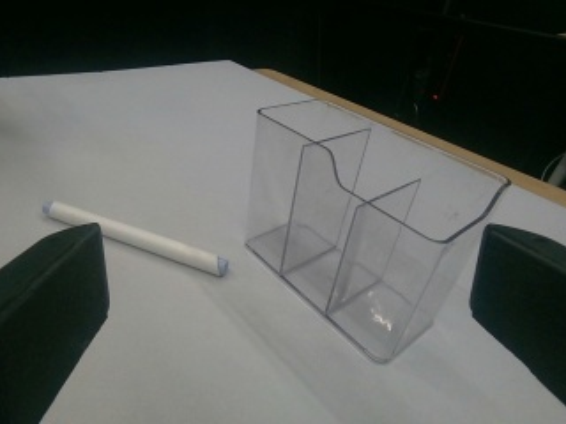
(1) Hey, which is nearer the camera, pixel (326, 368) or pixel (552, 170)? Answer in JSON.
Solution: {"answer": "pixel (326, 368)"}
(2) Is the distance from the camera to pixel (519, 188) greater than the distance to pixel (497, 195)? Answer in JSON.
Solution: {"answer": true}
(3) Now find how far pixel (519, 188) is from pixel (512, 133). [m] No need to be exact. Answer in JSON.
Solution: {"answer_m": 1.6}
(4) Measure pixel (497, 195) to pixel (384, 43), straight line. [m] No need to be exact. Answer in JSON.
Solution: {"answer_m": 2.0}
